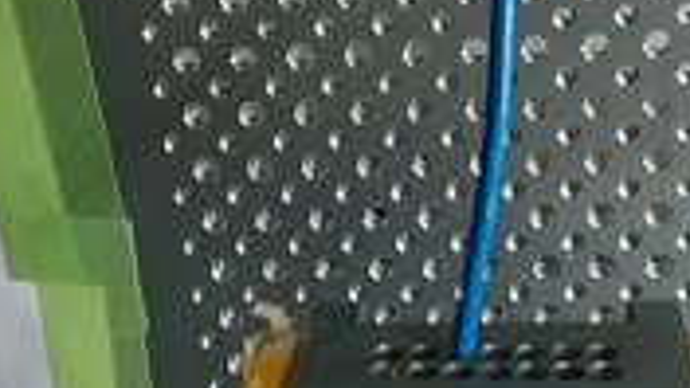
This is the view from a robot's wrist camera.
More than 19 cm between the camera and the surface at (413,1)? yes
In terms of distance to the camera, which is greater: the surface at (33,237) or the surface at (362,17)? surface at (33,237)
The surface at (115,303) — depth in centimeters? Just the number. 46.0
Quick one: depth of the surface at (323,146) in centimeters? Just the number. 41.6
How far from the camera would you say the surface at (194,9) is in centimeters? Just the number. 40.6
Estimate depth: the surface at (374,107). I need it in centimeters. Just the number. 41.1
